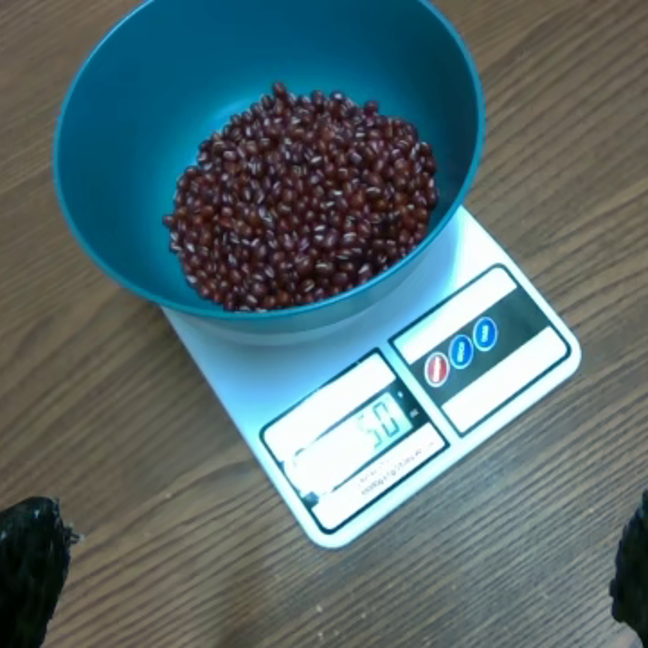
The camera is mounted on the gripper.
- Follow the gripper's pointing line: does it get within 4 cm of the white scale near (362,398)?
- no
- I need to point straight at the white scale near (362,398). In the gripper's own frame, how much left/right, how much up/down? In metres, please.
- right: 0.006 m and down: 0.075 m
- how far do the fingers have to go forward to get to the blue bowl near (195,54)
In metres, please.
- 0.231 m
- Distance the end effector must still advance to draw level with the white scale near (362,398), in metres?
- 0.155 m
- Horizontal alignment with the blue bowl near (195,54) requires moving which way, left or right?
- left
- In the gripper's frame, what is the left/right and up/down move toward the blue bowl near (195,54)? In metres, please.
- left: 0.073 m and up: 0.066 m
